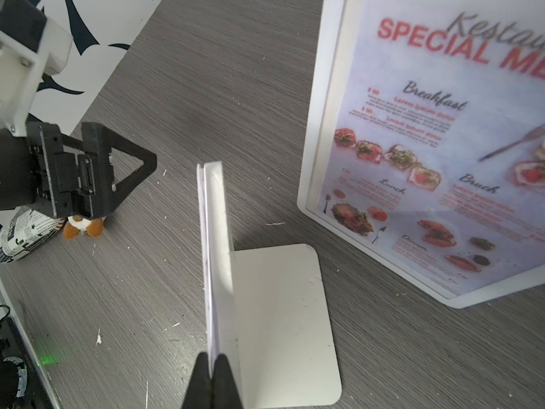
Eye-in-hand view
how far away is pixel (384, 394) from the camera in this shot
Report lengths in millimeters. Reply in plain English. Pixel (384, 394) has a depth from the camera of 258 millimeters.
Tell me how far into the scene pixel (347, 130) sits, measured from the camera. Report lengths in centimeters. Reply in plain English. Looking through the camera, pixel (347, 130) is about 18.9 centimeters away.
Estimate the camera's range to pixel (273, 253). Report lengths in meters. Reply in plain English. Seen from the camera, pixel (273, 253) lies at a depth of 0.309 meters.
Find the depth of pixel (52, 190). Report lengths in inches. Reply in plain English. Looking through the camera, pixel (52, 190) is about 6.3 inches away.
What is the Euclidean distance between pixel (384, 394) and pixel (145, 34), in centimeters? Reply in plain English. The segment joining pixel (384, 394) and pixel (145, 34) has a length of 62.7 centimeters.
